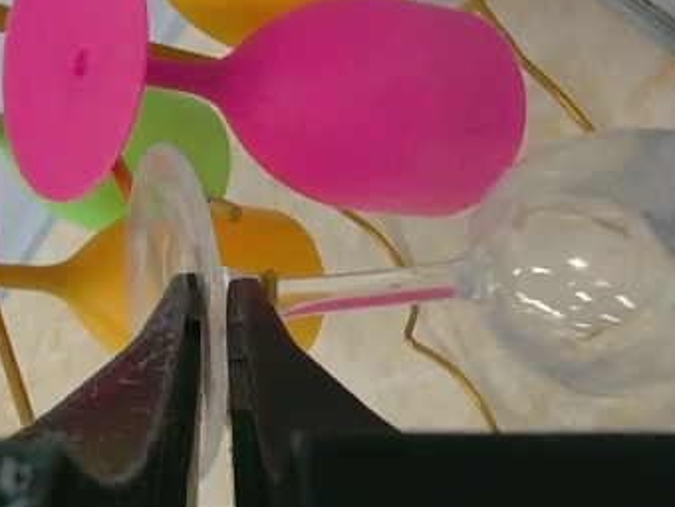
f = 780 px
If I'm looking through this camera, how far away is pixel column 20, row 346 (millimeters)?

about 787 millimeters

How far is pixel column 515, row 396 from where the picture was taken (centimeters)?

about 49 centimeters

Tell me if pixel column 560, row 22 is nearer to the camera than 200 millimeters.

no

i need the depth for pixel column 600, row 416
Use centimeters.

about 46 centimeters

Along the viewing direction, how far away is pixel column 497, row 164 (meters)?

about 0.29 meters

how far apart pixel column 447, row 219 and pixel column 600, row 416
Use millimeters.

about 144 millimeters

